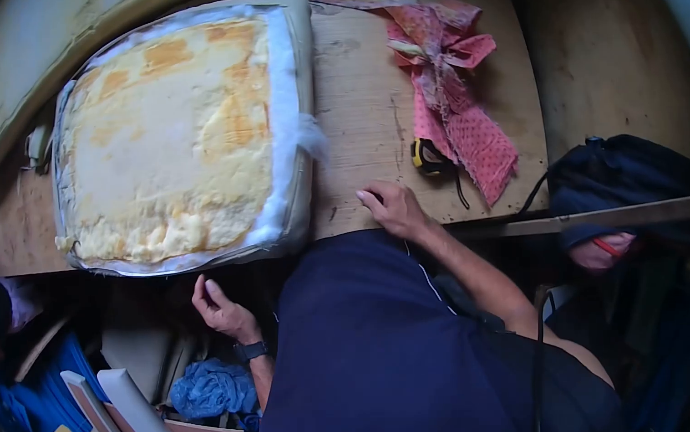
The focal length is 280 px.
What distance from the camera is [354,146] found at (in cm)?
55.6

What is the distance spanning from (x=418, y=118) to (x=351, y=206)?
221mm

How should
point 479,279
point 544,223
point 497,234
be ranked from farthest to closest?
1. point 497,234
2. point 544,223
3. point 479,279

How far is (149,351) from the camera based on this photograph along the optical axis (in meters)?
1.27

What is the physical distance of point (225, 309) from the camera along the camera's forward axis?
412 mm

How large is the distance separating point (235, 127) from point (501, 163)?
1.788 ft

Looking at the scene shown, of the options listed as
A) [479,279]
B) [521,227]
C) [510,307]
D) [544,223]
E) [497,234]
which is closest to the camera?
[510,307]

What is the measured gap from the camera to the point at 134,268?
1.395ft

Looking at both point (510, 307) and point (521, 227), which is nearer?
point (510, 307)

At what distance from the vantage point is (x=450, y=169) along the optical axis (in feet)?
1.80

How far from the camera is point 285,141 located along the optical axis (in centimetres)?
42.2

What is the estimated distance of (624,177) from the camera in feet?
1.04

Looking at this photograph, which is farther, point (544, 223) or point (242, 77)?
point (544, 223)

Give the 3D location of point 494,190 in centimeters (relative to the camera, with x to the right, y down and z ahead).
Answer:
(33.6, -6.1, 56.7)

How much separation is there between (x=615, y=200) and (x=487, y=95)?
397 millimetres

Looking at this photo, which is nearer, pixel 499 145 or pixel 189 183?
pixel 189 183

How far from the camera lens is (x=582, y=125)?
1.707 feet

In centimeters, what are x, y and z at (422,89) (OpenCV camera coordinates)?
(15.6, -26.2, 51.9)

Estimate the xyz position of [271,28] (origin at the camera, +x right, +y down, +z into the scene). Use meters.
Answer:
(-0.138, -0.336, 0.408)

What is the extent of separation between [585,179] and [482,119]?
0.864ft

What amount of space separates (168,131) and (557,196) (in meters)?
0.80

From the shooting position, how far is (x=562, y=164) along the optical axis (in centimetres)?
47.2

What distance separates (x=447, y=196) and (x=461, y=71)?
0.897 ft
